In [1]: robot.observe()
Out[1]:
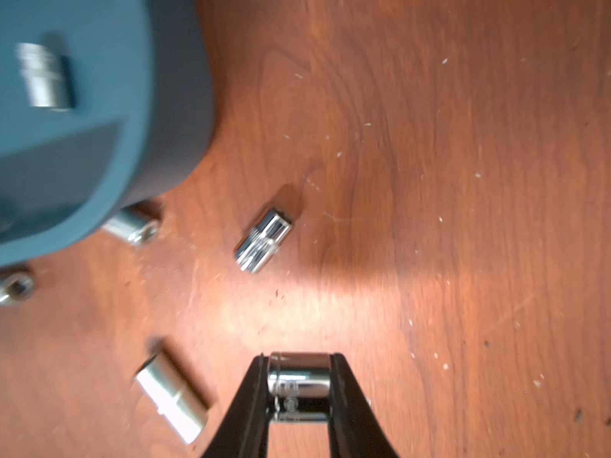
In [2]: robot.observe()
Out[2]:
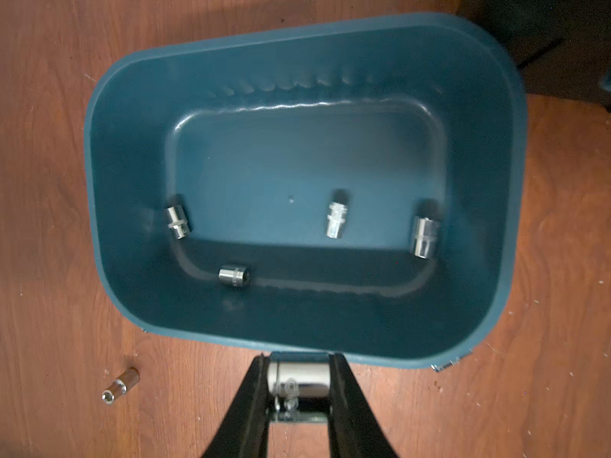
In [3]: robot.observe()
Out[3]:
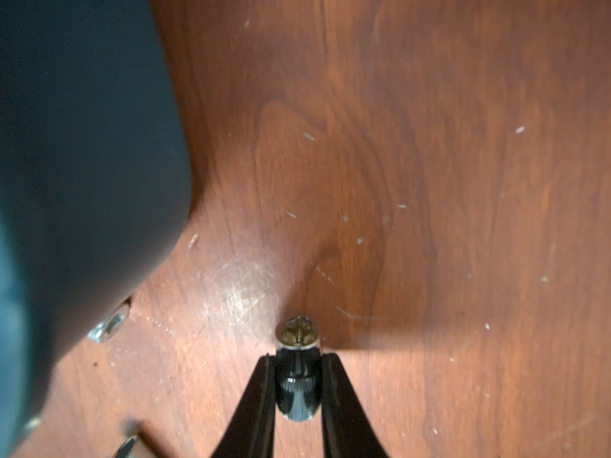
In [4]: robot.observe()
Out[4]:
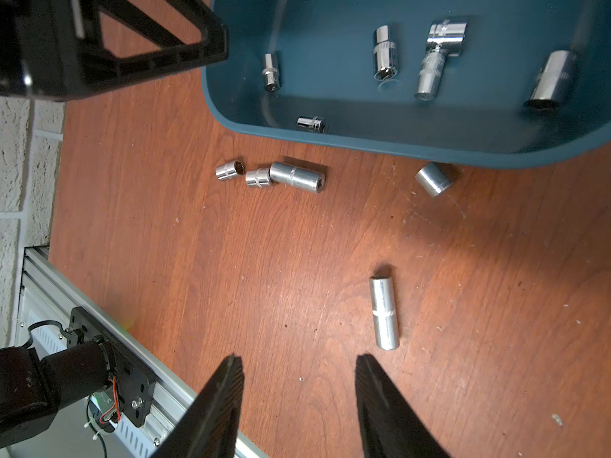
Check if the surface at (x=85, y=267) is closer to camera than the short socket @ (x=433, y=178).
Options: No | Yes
No

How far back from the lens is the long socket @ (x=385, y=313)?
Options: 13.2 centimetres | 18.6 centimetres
18.6 centimetres

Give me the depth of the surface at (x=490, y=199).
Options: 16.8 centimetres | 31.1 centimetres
16.8 centimetres

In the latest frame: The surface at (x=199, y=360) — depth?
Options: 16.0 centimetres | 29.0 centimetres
29.0 centimetres

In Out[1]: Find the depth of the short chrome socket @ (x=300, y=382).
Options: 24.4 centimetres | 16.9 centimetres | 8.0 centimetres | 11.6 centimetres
8.0 centimetres

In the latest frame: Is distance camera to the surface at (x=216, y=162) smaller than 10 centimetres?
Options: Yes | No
No

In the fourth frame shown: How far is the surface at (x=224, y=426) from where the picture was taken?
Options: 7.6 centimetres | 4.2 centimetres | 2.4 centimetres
7.6 centimetres

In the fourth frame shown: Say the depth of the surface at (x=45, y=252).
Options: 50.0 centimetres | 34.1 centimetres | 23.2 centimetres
50.0 centimetres

